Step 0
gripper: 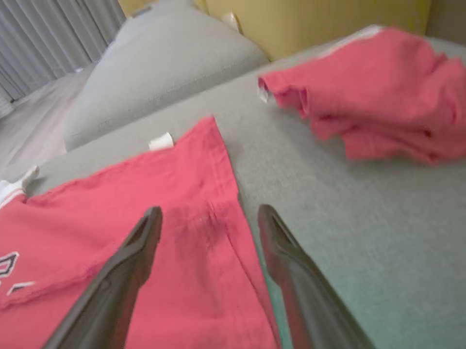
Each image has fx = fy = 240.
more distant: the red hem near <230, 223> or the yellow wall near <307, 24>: the yellow wall
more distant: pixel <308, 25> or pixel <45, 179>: pixel <308, 25>
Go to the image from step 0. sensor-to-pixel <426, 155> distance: 17 cm
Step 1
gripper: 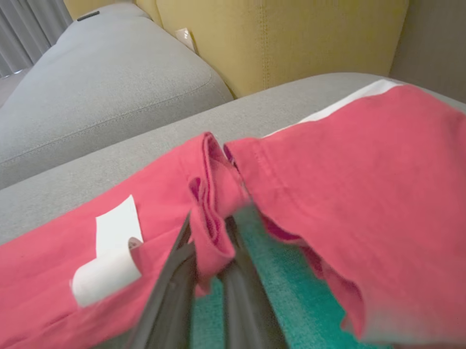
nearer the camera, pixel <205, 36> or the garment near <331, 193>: the garment near <331, 193>
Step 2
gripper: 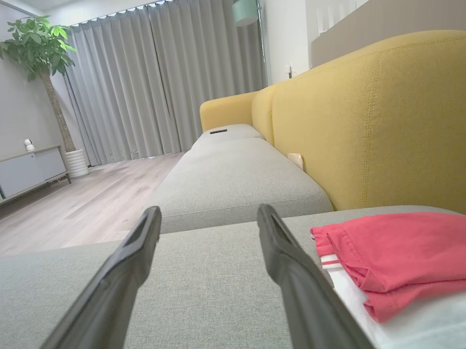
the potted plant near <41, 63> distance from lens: 274 cm
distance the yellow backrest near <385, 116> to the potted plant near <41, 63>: 368 cm
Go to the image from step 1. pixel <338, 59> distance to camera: 45 cm
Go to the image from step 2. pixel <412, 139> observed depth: 53 cm
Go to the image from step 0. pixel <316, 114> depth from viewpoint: 16 cm
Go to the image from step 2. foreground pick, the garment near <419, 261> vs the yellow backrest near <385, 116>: the garment
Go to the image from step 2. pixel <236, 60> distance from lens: 355 cm
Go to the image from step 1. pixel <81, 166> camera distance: 25 cm
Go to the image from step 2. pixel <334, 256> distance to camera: 28 cm
